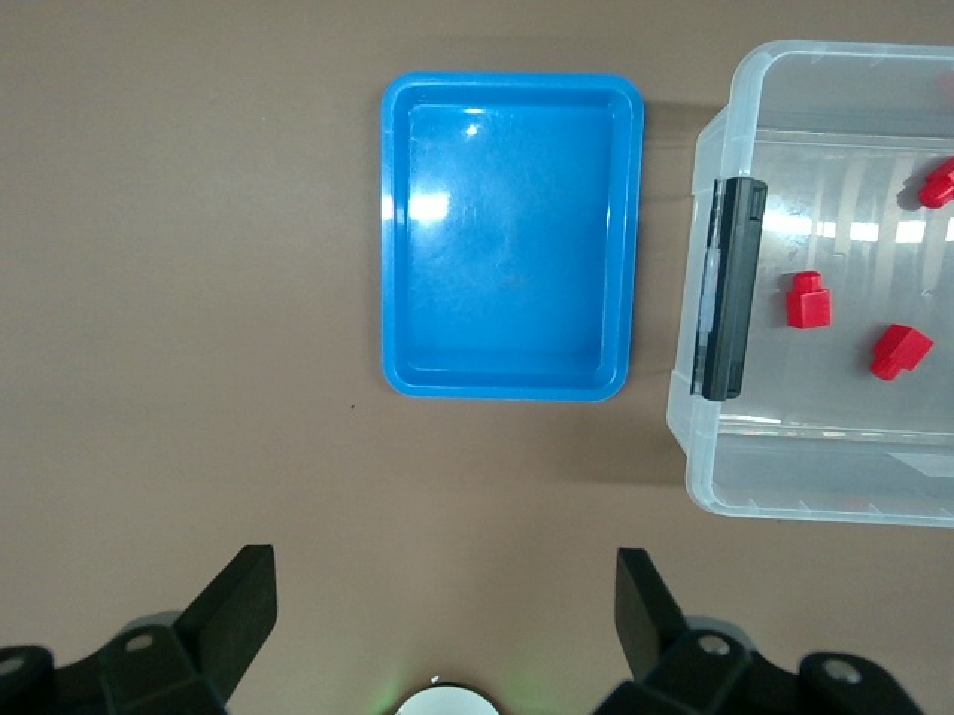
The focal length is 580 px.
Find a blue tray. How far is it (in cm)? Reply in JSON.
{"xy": [512, 170], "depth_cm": 61.2}
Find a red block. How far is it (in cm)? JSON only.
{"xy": [807, 301], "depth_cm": 59.4}
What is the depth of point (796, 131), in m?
0.595
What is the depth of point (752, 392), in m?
0.648
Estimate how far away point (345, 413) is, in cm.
66.6
